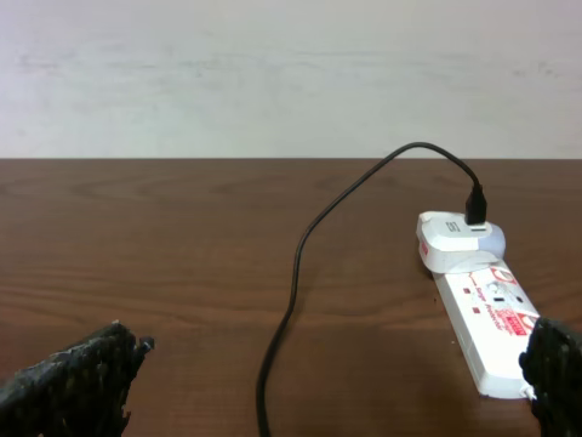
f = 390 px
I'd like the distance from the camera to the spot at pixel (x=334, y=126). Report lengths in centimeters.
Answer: ~59.7 cm.
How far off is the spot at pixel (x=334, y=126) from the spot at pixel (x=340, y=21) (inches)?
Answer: ~5.8 in.
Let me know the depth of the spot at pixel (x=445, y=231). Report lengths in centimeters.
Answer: ~33.3 cm.
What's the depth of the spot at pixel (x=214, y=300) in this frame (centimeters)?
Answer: ~35.9 cm.
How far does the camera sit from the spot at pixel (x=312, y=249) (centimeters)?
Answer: ~41.5 cm.
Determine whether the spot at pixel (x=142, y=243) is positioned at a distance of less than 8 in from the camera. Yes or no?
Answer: No.
